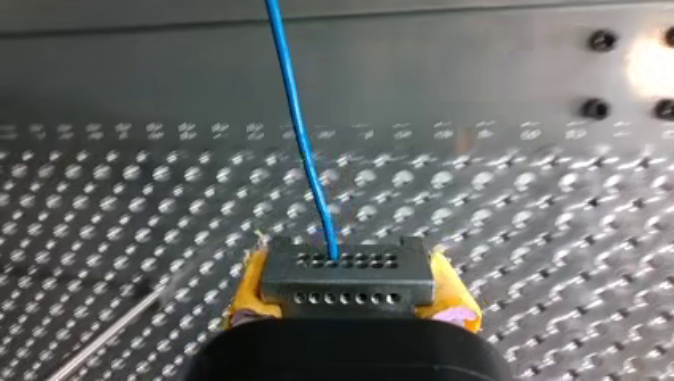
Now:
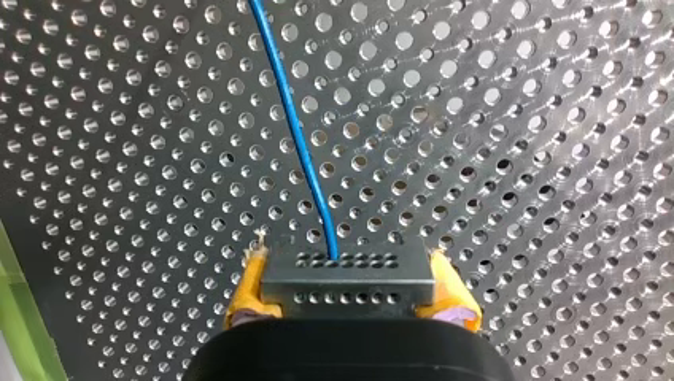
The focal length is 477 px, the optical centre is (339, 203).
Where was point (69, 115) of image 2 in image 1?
out of view
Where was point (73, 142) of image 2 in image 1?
out of view
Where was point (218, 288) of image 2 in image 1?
out of view
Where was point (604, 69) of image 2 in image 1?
out of view
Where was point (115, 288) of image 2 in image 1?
out of view
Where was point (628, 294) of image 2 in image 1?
out of view
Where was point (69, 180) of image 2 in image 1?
out of view
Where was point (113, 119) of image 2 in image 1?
out of view
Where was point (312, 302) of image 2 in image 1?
moved
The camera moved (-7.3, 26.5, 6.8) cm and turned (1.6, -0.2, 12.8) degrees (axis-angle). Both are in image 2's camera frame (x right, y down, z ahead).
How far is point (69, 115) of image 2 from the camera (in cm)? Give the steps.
In image 1: out of view, so can't triangulate
Depth ≈ 30.4 cm
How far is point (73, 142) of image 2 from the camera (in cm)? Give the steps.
In image 1: out of view, so can't triangulate
Depth ≈ 30.8 cm
